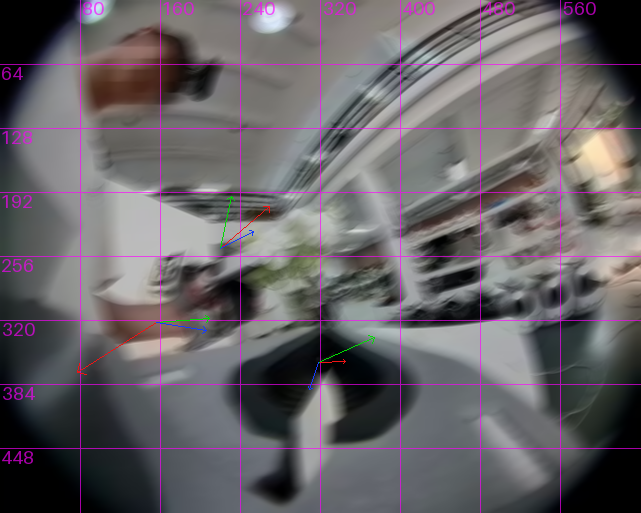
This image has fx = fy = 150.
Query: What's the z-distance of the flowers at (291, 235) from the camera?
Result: 0.19 m
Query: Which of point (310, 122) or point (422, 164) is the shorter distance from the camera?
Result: point (422, 164)
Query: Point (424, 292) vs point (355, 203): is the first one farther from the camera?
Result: no
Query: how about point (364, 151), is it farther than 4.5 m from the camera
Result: no
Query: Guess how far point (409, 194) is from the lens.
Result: 3.69 m
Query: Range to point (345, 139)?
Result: 2.45 m
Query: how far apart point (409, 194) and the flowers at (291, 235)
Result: 4.52 m
